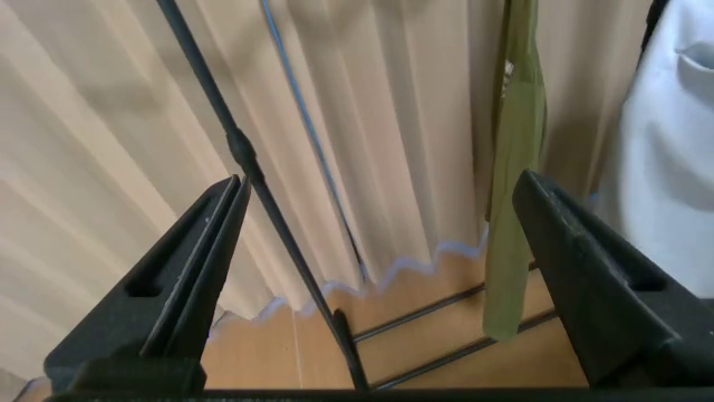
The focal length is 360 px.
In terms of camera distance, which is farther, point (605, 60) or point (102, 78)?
point (605, 60)

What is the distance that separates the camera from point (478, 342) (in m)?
1.103

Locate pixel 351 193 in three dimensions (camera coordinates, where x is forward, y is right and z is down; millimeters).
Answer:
(1025, -2, -20)

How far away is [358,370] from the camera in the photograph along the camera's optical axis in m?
1.109

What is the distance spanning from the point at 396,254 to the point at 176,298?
48.55 inches

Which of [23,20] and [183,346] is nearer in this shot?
[183,346]

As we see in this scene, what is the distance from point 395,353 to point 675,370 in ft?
3.779

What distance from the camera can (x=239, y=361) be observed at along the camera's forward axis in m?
1.275

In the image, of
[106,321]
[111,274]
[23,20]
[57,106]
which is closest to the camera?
[106,321]

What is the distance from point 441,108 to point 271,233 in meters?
0.583

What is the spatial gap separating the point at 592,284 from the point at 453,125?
2.975 feet

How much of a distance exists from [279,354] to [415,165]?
0.790m

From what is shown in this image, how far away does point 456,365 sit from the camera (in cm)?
107.5

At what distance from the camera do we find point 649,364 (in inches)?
3.63

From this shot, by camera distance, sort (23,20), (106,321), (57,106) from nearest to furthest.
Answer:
(106,321), (23,20), (57,106)

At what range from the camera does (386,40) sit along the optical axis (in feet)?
2.563

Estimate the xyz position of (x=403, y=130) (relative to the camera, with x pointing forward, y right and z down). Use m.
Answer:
(0.934, 0.128, -0.179)

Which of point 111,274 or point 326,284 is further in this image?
point 326,284

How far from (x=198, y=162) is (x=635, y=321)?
938 millimetres

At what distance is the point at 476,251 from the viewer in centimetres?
130.6

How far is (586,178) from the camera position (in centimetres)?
117.6

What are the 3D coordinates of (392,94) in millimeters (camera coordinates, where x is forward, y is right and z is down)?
(853, 91, -247)

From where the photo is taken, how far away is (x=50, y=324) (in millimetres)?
1205
